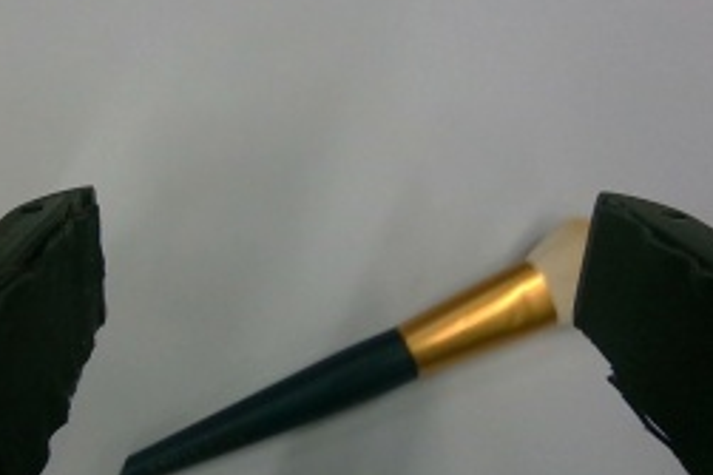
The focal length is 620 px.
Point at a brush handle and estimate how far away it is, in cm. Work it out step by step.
Position in the image: (373, 368)
Endpoints: (122, 471), (408, 352)
Size in pixels = √((408 - 122)² + (471 - 352)²) = 310 px
Actual size ≈ 9.4 cm
Depth = focal length · actual size / size in pixels = 620 · 9.4 / 310 = 18.8 cm
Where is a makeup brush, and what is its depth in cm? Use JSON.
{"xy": [521, 300], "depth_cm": 18.5}
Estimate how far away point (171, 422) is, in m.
0.199
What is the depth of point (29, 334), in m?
0.075
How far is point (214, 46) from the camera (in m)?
0.251
